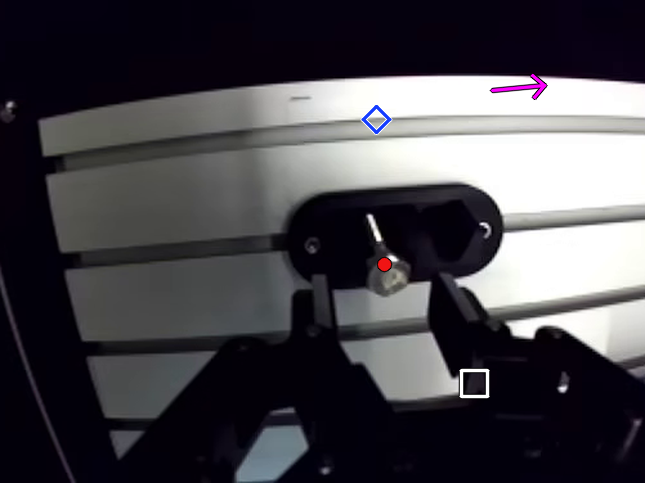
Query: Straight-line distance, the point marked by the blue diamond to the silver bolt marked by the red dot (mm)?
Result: About 76 mm.
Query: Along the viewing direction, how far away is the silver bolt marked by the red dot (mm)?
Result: About 186 mm.
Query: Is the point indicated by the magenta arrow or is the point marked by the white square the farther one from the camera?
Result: The point indicated by the magenta arrow.
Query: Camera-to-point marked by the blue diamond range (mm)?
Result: About 224 mm.
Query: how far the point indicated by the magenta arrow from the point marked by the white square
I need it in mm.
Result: About 166 mm.
